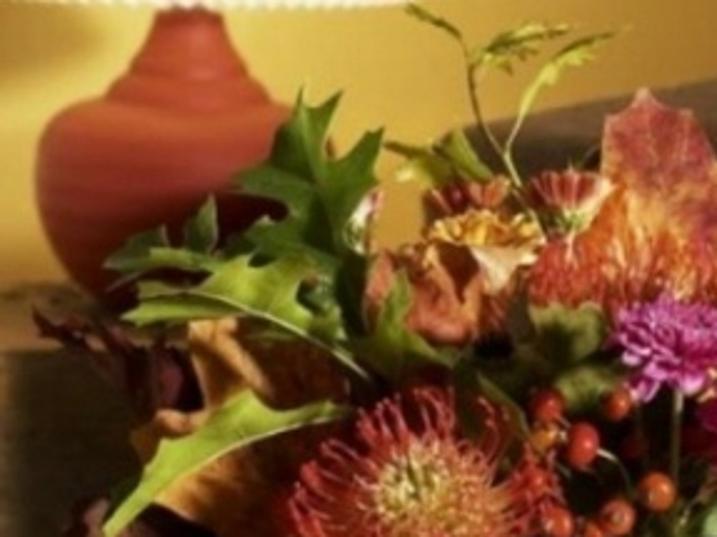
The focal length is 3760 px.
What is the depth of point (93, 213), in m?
2.22
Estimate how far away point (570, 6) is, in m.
2.68
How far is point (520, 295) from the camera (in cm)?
138.8
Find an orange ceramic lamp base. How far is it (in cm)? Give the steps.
Position in the image: (151, 143)
Endpoints: (53, 251), (236, 53)
Size in pixels = √((236 − 53)² + (251 − 53)²) = 270 px
Actual size ≈ 16.0 cm
Depth = focal length × actual size ÷ size in pixels = 3760 × 16.0 ÷ 270 = 222.8 cm
